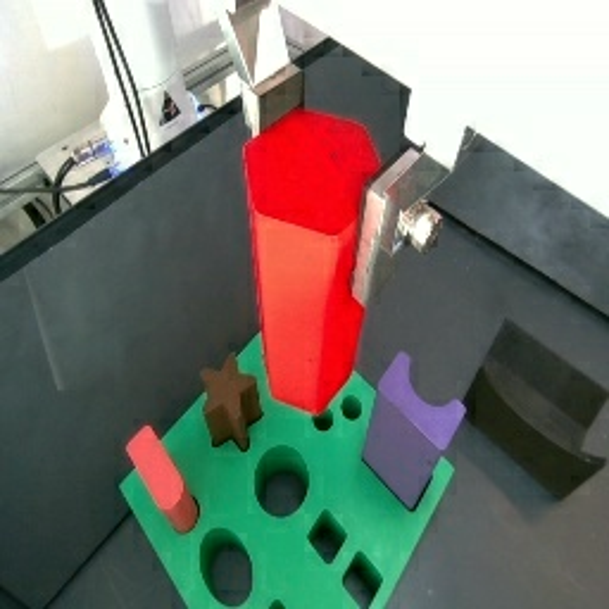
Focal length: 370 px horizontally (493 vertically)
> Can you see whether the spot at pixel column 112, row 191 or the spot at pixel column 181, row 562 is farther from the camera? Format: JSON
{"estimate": "spot at pixel column 112, row 191"}
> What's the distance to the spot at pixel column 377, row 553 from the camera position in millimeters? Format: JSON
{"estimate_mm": 324}
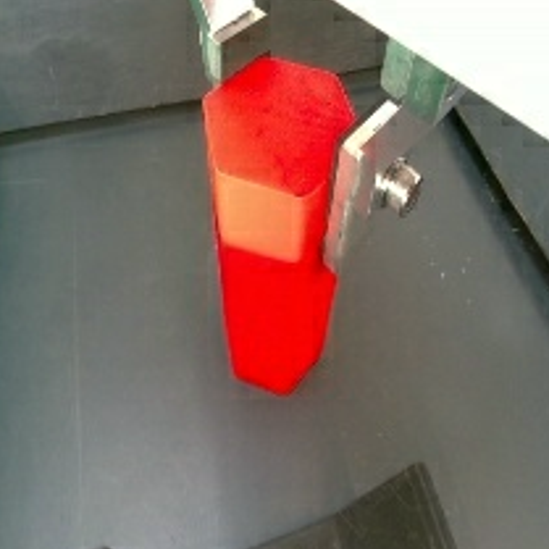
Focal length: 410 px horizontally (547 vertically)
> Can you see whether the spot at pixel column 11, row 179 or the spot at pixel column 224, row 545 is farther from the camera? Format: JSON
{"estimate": "spot at pixel column 11, row 179"}
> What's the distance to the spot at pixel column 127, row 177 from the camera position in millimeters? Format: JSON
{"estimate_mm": 250}
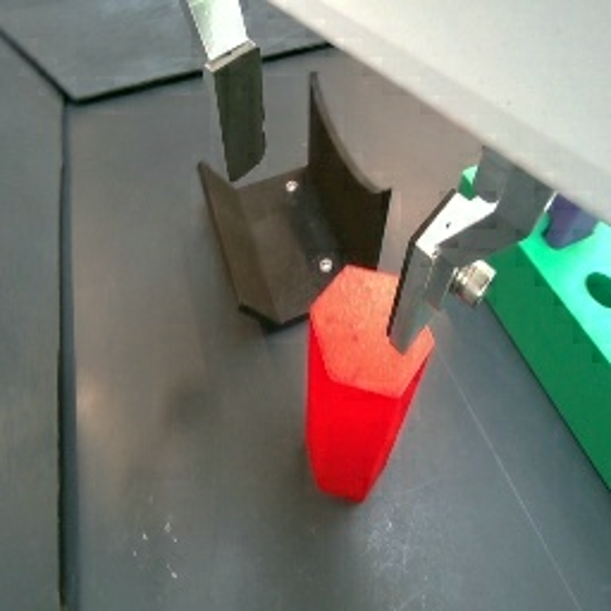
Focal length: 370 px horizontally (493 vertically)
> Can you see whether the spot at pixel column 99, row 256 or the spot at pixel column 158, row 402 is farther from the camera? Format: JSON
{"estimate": "spot at pixel column 99, row 256"}
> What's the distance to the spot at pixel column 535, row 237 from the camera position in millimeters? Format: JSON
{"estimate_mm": 246}
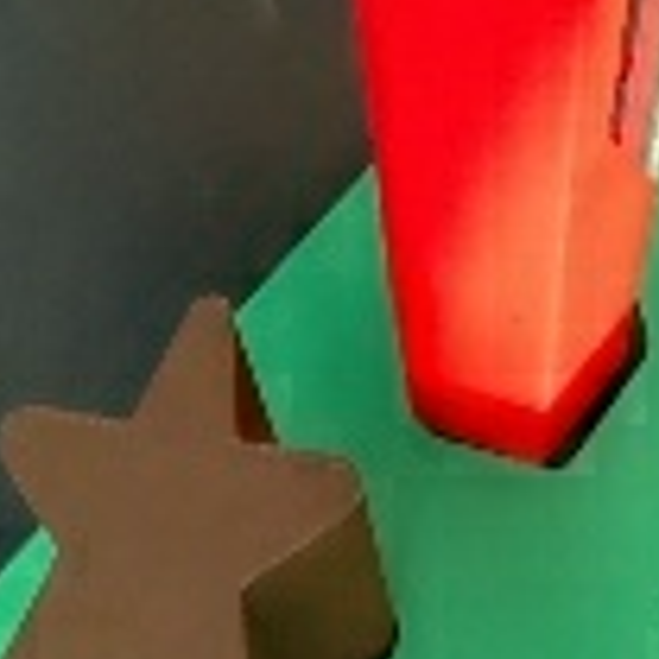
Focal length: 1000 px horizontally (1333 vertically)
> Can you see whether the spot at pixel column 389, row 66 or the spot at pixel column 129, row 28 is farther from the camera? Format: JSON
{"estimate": "spot at pixel column 129, row 28"}
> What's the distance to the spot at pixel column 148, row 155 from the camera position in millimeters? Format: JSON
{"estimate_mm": 232}
